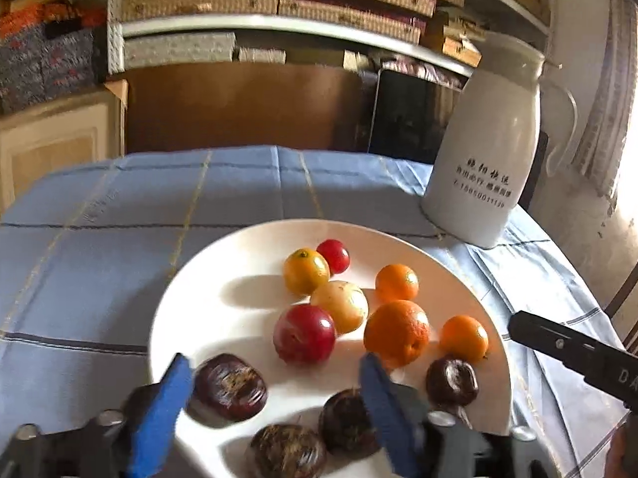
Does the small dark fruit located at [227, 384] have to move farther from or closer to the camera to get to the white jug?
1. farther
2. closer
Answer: 1
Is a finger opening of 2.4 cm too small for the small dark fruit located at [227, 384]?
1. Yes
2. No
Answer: 1
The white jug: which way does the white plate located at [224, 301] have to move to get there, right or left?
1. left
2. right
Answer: 2
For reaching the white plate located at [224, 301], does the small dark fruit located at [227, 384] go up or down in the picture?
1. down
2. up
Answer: 2
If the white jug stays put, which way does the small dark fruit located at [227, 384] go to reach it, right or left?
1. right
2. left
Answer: 1
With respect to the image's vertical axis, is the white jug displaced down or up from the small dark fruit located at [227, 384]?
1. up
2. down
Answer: 1
